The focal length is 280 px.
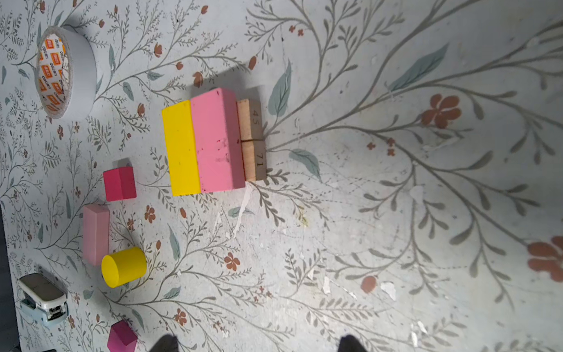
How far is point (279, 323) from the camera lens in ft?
0.633

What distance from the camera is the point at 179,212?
238 millimetres

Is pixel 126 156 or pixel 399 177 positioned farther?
pixel 126 156

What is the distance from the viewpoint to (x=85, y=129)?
30.7 centimetres

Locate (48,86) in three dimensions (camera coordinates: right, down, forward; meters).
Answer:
(-0.281, -0.101, 0.313)

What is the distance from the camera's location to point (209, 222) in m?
0.221

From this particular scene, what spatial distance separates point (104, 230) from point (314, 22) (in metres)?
0.287

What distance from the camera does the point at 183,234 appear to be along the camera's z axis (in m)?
0.236

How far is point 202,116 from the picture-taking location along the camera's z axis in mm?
180

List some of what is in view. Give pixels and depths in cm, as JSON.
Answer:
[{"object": "tower", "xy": [208, 140], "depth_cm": 17.8}]

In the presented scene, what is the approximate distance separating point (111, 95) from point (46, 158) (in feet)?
0.611

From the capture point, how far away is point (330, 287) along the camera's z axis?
17.4 centimetres

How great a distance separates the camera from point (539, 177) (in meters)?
0.127

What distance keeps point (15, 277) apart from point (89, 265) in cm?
29.6

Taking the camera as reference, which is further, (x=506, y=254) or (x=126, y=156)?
(x=126, y=156)

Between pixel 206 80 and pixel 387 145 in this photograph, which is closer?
pixel 387 145

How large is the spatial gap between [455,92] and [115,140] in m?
0.292

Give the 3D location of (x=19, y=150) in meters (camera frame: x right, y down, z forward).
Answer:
(-0.421, -0.039, 0.409)
